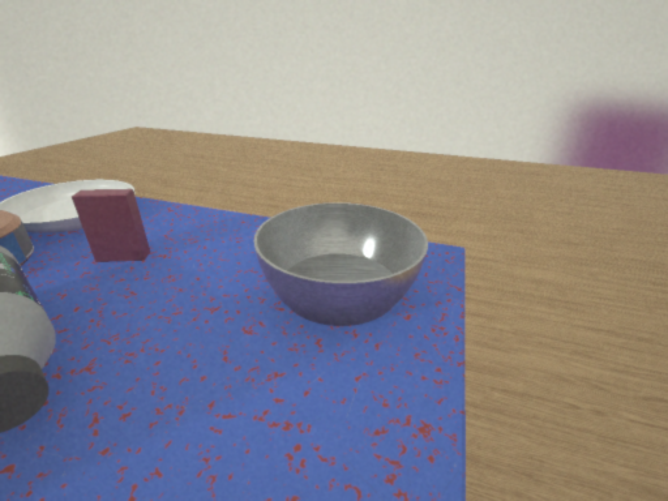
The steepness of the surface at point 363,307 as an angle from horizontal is 71°.
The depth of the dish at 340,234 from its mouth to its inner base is 41 millimetres.
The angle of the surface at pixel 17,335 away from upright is 39°.
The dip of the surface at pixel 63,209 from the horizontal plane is 0°.
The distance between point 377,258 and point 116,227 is 212 millimetres.
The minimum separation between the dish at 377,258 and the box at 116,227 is 108 millimetres.
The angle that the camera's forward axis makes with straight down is 61°.
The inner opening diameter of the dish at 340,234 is 116 millimetres.
